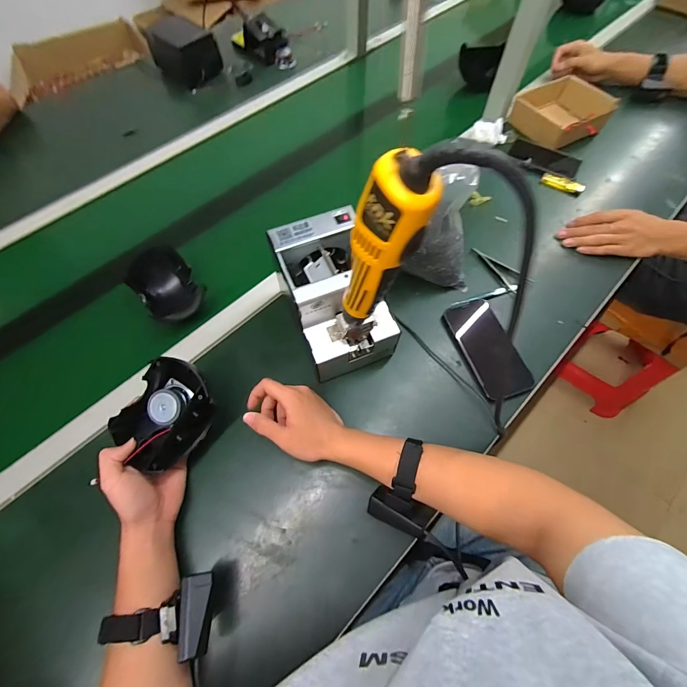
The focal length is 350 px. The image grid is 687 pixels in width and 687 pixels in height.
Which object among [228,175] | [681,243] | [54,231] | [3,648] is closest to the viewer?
[3,648]

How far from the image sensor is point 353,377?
533mm

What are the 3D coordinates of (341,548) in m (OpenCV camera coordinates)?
(-0.002, 0.260, 0.440)

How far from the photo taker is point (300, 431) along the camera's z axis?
41.9 cm

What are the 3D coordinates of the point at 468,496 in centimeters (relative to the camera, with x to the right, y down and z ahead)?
(13.0, 15.9, 36.0)

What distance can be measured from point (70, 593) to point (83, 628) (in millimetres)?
47

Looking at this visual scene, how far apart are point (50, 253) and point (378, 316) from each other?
0.656 meters

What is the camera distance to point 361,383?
53.4cm

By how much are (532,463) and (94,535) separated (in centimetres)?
123.6

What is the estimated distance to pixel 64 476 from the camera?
467 mm

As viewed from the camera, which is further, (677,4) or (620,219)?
(677,4)

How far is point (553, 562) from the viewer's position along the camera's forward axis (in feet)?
1.030

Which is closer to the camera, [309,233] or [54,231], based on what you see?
[309,233]

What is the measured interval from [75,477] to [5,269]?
1.337 feet

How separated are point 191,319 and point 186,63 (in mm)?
663

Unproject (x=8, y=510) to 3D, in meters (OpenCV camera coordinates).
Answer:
(-0.424, 0.211, 0.439)

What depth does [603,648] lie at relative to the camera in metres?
0.199

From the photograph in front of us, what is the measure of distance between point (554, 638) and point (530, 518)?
0.125 meters

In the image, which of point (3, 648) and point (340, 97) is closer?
point (3, 648)

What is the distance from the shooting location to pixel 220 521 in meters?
0.431

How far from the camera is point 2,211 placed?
2.745 feet

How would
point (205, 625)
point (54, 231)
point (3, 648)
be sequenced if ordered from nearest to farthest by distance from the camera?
point (205, 625), point (3, 648), point (54, 231)

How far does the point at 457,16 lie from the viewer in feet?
5.303
